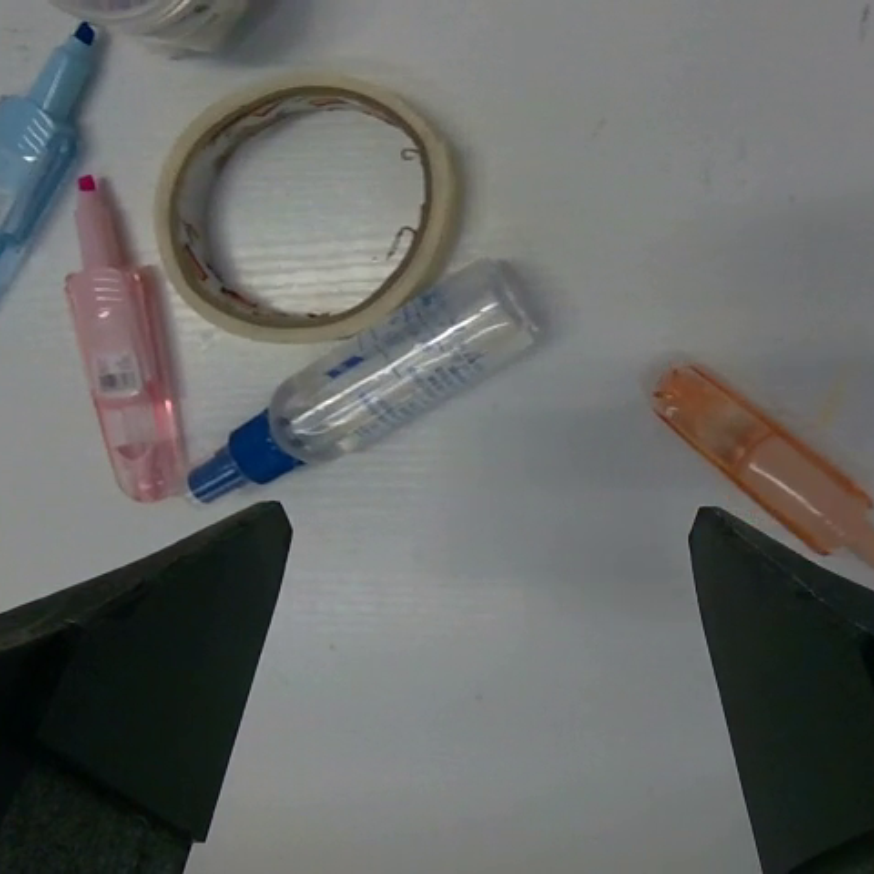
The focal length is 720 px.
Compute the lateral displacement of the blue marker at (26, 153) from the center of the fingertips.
left: 15.6 centimetres
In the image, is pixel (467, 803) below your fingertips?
yep
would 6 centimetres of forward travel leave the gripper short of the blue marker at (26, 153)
yep
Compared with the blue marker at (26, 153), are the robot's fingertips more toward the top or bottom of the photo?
bottom
